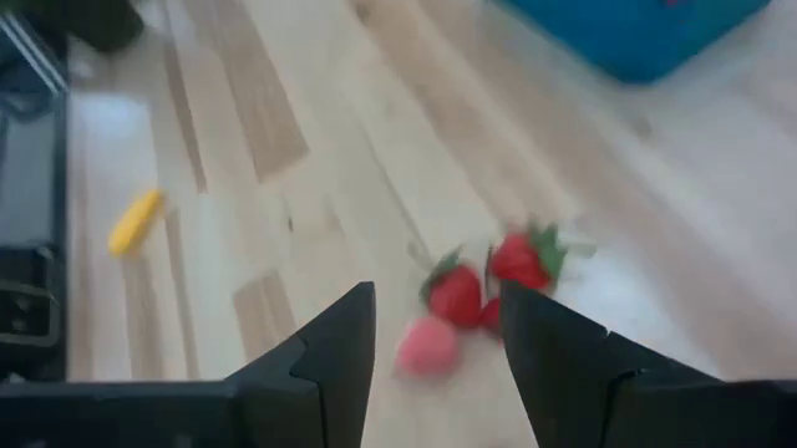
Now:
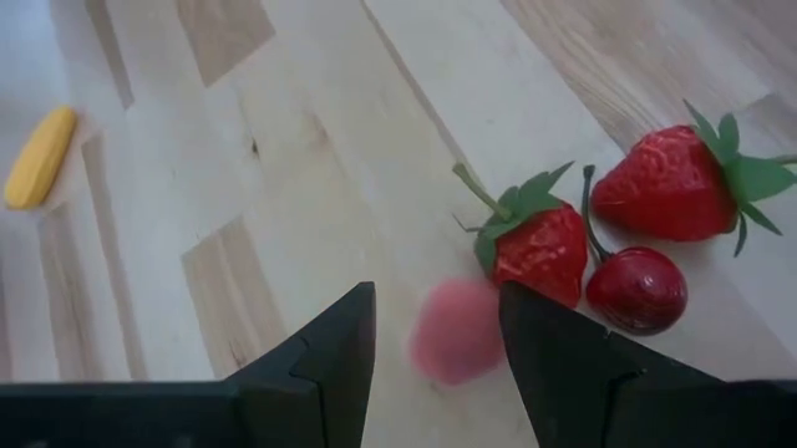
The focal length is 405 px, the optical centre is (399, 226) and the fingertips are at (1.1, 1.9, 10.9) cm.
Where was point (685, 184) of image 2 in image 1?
[519, 261]
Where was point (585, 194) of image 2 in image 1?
[486, 262]
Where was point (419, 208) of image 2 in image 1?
[389, 269]
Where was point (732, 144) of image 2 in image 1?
[550, 240]
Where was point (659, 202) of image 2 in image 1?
[510, 269]
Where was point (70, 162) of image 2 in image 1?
[155, 227]
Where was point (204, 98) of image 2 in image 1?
[257, 192]
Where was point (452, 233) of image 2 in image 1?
[408, 284]
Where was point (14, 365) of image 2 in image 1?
[94, 365]
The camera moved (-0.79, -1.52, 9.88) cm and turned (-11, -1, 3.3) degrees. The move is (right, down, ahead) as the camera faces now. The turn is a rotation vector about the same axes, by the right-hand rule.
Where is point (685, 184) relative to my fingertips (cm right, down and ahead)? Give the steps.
Same point in image 1: (519, 261)
Lens distortion: small
Without the rotation = (519, 261) rotated by (11, 1, -3.3) degrees = (527, 176)
Parallax in x = 527 - 685 = -158 px
Pixels from centre = 527 - 399 = 128 px
Depth = (focal length · move right - pixels from centre · move ahead) / parallax = (405 · (-0.79) - 128 · 9.88) / (-158) = (-319.95 - 1264.64) / (-158) = -1584.59 / (-158) = 10.0 cm
Right of the camera ≈ 7.2 cm
Down from the camera ≈ -1.1 cm
From the fingertips = (right, down, depth) - fingertips = (7.2, -1.1, 10.0) - (1.1, 1.9, 10.9) = (6.1, -3.0, -0.9) cm
Between the fingers? no
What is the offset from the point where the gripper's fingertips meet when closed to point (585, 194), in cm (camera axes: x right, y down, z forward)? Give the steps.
Same point in image 1: (486, 262)
Lens distortion: small
Without the rotation = (486, 262) rotated by (11, 1, -3.3) degrees = (493, 179)
Parallax in x = 493 - 585 = -92 px
Pixels from centre = 493 - 399 = 94 px
Depth = (focal length · move right - pixels from centre · move ahead) / parallax = (405 · (-0.79) - 94 · 9.88) / (-92) = (-319.95 - 928.72) / (-92) = -1248.67 / (-92) = 13.6 cm
Right of the camera = (x - centre x) · depth / focal length = (585 - 399) · 13.6 / 405 = 6.2 cm
Down from the camera = (y - centre y) · depth / focal length = (194 - 226) · 13.6 / 405 = -1.1 cm
From the fingertips = (right, down, depth) - fingertips = (6.2, -1.1, 13.6) - (1.1, 1.9, 10.9) = (5.1, -3.0, 2.7) cm
Between the fingers? no
